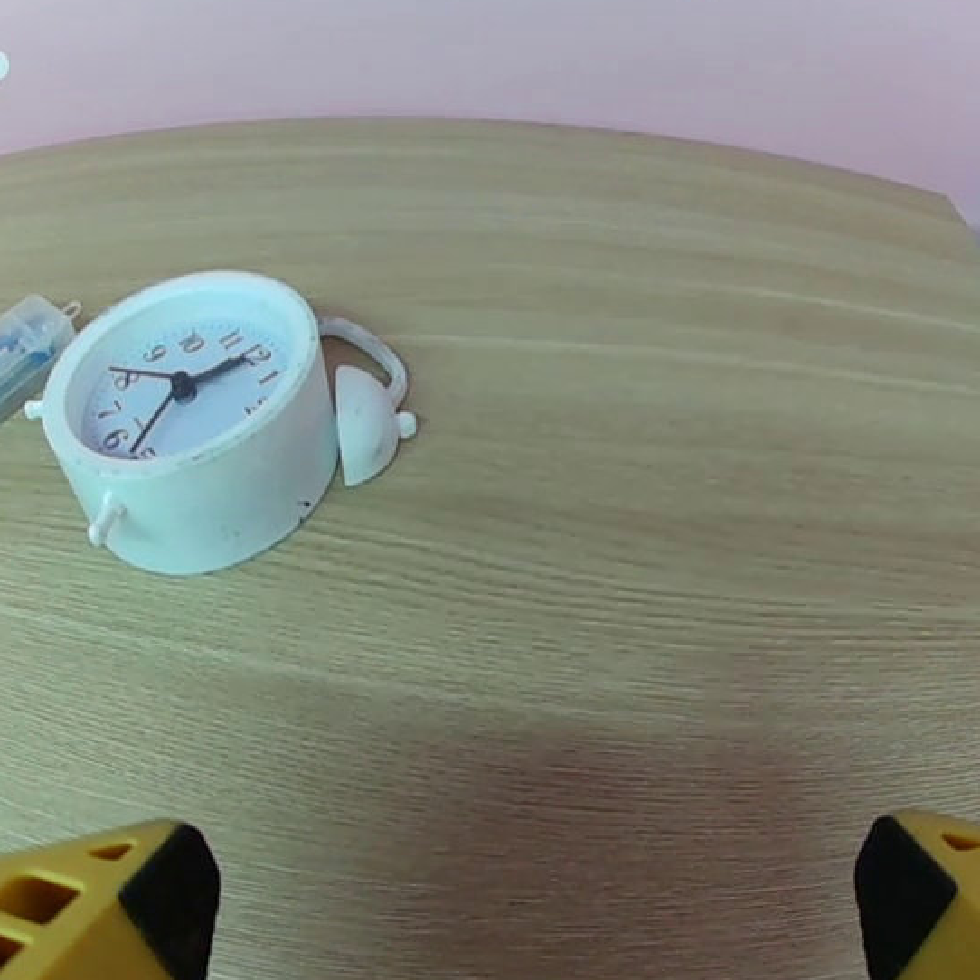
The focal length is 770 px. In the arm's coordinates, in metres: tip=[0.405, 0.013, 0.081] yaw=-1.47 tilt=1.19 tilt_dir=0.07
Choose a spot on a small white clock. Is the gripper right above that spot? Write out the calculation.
Small white clock: at (196, 418)
Where the gripper would land: (513, 944)
Error right in the image: about -0.089 m
Error up in the image: about 0.122 m
Image right, in the arm's axes = (cos(yaw), sin(yaw)) = (cos(-1.47), sin(-1.47)) = (0.101, -0.995)
Image up, in the arm's axes = (-sin(yaw), cos(yaw)) = (0.995, 0.101)
Move = error right * image right + error up * image up = -0.089 * (0.101, -0.995) + 0.122 * (0.995, 0.101) = (0.112, 0.101) m
Target = tip + move = (0.405, 0.013) + (0.112, 0.101) = (0.517, 0.114) m
Length of the move = sqrt(0.112^2 + 0.101^2) = 0.151 m
Lined up (within 0.02 m)? 0.151 >= 0.02, so no
